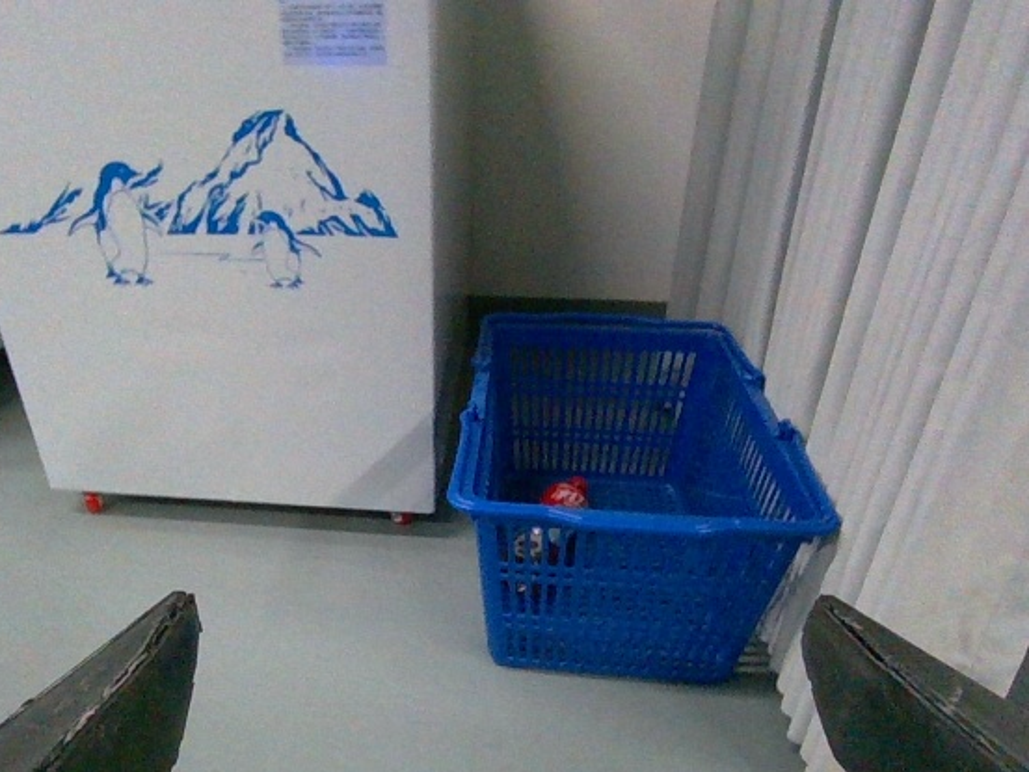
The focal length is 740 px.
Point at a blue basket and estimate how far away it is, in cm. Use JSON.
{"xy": [639, 577], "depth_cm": 71.7}
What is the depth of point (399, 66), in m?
0.69
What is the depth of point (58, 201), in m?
0.79
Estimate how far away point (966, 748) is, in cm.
7.3
